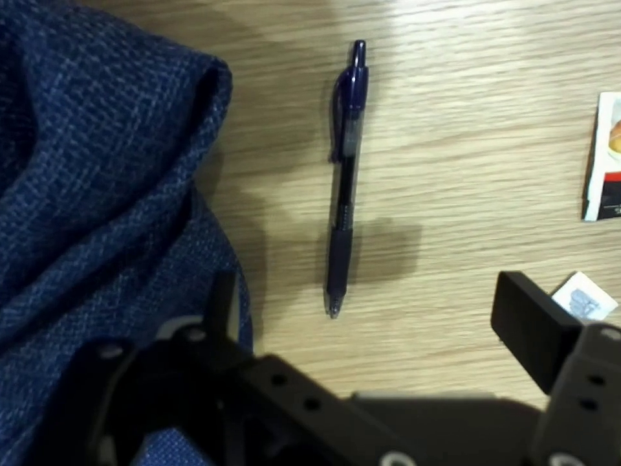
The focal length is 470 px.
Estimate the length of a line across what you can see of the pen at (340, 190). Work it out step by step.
True size ≈ 14.2 cm
Edges: (328, 315), (355, 42)
Size in the image = √((355 - 328)² + (315 - 42)²) = 274 px
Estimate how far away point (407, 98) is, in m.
0.22
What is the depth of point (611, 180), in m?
0.24
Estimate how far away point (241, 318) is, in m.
0.23
